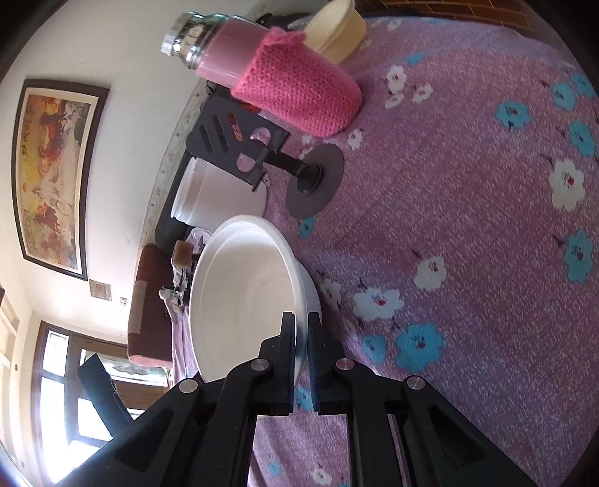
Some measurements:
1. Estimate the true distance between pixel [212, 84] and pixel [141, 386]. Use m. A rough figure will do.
3.5m
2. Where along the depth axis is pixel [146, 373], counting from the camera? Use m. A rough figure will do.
2.5m
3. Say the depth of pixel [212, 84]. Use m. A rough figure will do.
1.0m
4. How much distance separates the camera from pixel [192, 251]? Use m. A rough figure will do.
0.3m
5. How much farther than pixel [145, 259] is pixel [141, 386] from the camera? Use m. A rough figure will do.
0.7m
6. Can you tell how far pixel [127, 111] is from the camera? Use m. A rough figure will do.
1.0m
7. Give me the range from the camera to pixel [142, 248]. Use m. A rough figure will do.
1.8m
